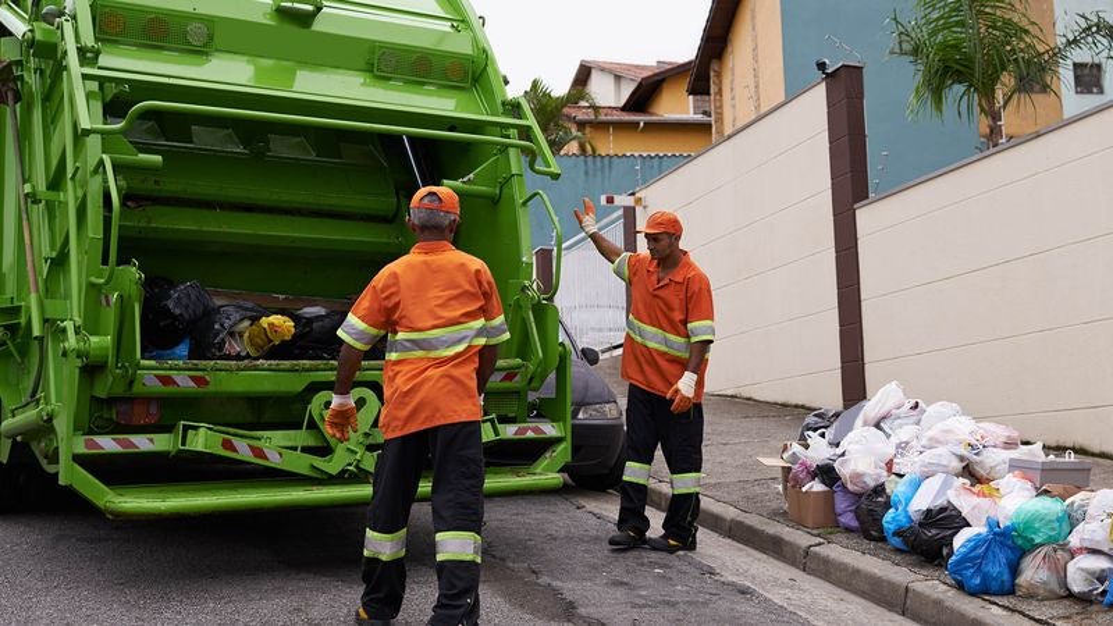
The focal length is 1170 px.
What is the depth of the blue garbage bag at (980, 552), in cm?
440.6
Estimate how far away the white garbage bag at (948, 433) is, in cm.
537.5
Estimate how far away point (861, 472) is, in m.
5.42
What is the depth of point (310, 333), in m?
5.70
